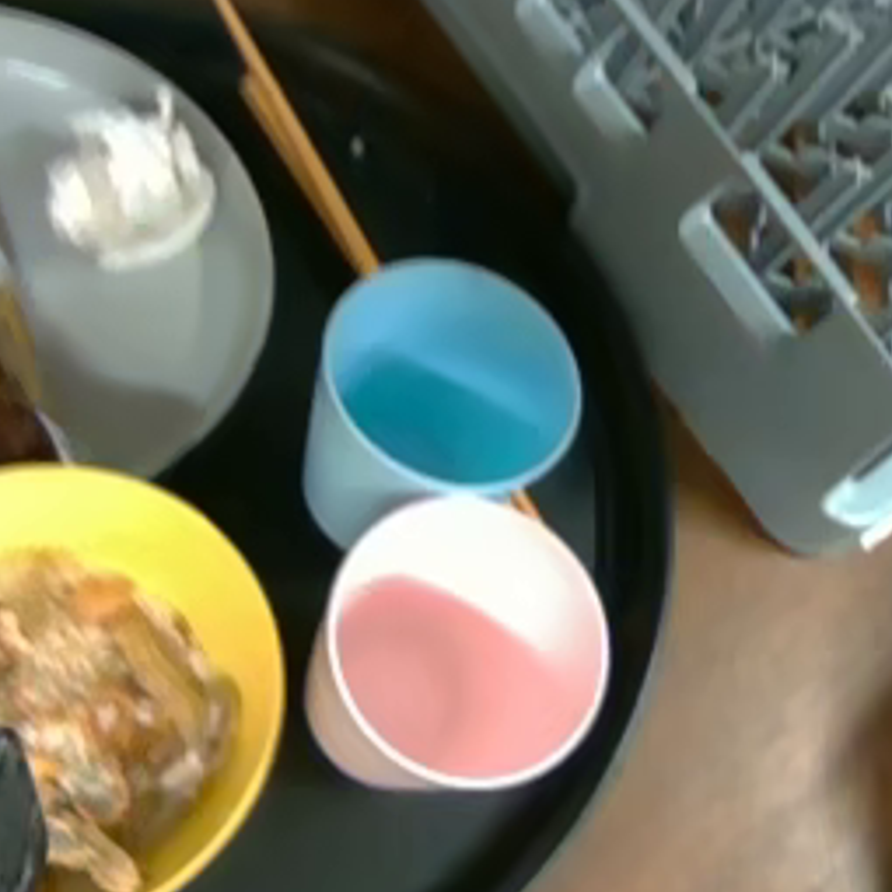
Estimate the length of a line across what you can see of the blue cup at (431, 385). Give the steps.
Actual span ≈ 8.1 cm
Edges: (314, 421), (569, 344)
Span in the image = √((569 − 314)² + (421 − 344)²) = 266 px
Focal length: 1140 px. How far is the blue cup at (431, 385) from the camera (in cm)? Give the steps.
Distance from the camera = focal length × actual span ÷ span in the image = 1140 × 8.1 ÷ 266 = 34.7 cm
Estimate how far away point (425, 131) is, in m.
0.459
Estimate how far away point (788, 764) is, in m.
0.421
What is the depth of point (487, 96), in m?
0.494
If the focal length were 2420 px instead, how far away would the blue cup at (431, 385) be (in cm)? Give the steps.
Distance from the camera = focal length × actual span ÷ span in the image = 2420 × 8.1 ÷ 266 = 73.7 cm
